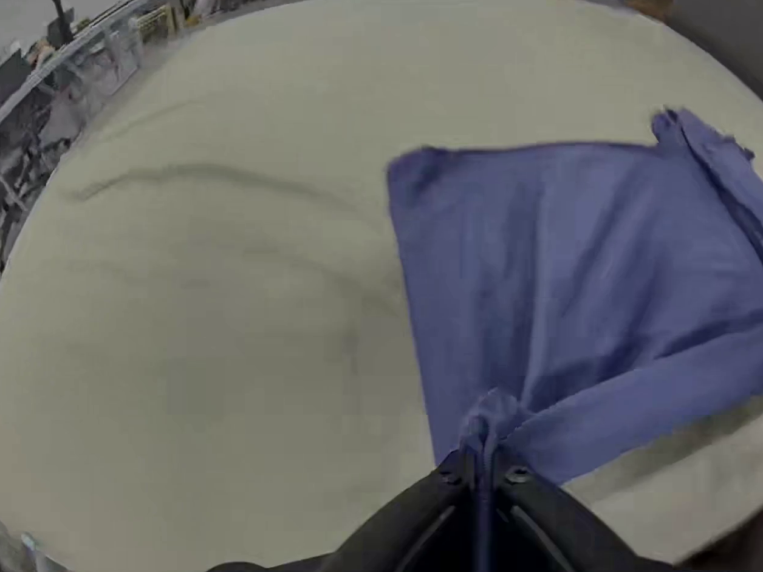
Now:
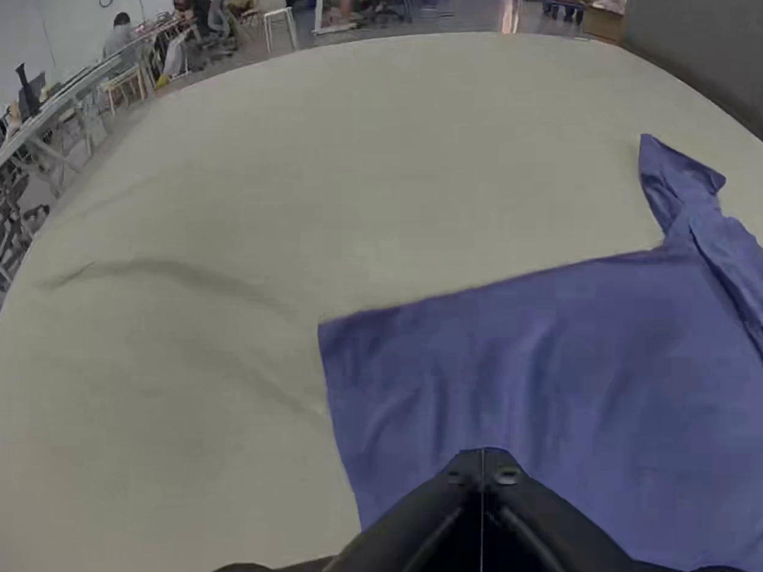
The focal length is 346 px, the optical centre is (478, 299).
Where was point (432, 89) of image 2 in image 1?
[480, 37]
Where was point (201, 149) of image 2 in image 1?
[250, 72]
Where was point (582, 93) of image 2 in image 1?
[622, 59]
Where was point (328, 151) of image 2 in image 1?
[381, 79]
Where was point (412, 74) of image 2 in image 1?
[461, 22]
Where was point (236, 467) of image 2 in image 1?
[277, 337]
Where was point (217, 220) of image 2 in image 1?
[270, 130]
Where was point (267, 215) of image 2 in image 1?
[322, 127]
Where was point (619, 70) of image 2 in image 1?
[659, 44]
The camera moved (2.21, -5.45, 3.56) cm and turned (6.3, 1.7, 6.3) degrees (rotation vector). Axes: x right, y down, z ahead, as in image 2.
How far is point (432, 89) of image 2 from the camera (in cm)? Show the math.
In image 1: (480, 37)
Lens distortion: too large to triangulate
Estimated depth ≈ 61.6 cm
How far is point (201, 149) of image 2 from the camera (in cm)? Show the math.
In image 1: (250, 72)
Lens distortion: too large to triangulate
Estimated depth ≈ 48.0 cm
